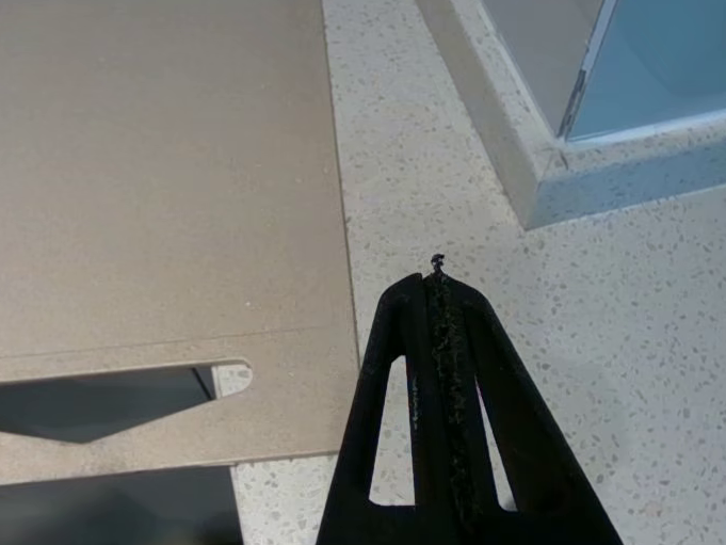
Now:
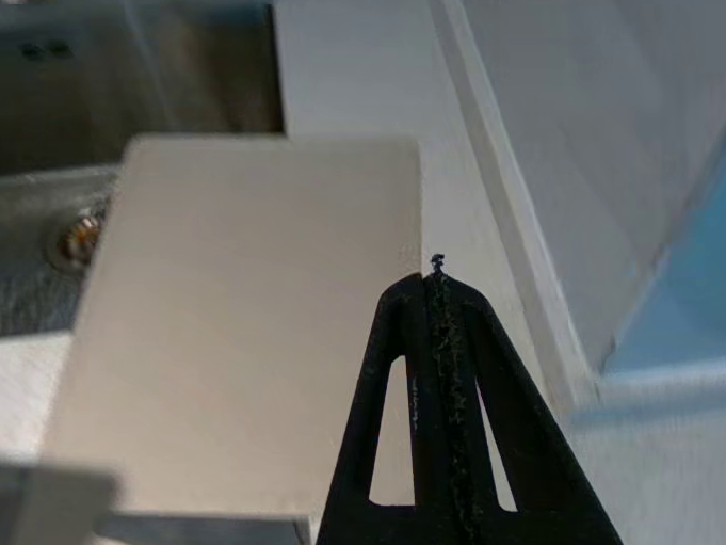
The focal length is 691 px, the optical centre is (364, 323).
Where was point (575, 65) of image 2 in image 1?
out of view
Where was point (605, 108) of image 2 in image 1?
out of view
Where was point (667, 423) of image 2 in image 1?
[649, 204]
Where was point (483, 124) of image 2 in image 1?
out of view
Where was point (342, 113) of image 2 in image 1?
out of view
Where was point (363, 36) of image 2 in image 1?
out of view
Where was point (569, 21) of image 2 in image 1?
out of view
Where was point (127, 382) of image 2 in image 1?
out of view
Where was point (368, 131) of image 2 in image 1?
out of view
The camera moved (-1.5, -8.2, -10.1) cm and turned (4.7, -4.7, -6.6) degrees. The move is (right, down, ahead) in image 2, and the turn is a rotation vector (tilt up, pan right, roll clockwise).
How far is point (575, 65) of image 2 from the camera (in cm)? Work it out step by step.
Match in image 1: out of view, so can't triangulate
Estimated depth ≈ 37.8 cm
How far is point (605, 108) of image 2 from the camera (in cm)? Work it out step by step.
Match in image 1: out of view, so can't triangulate
Estimated depth ≈ 35.0 cm
